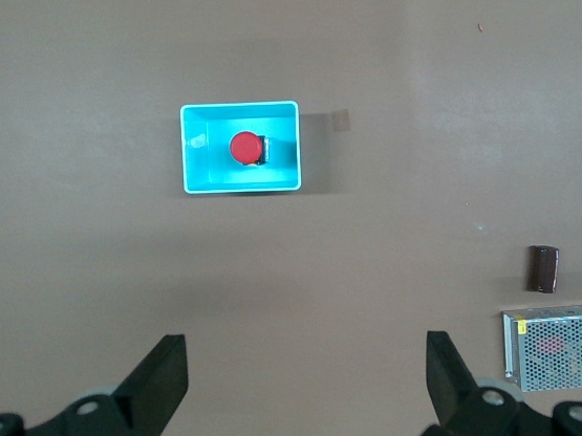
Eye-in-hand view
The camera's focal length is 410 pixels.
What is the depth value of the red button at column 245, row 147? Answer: 48.4 centimetres.
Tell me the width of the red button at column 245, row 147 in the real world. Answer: 3.9 centimetres.
